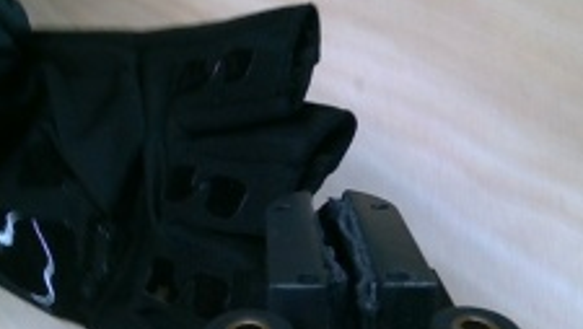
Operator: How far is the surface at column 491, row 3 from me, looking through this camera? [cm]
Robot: ~25.2cm
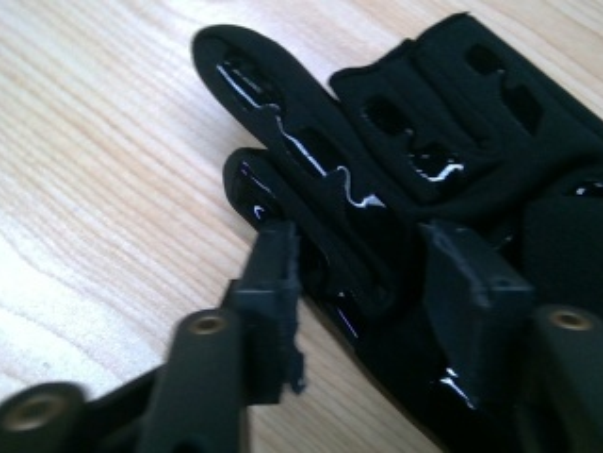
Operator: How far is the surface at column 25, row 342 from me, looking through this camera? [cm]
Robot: ~11.3cm
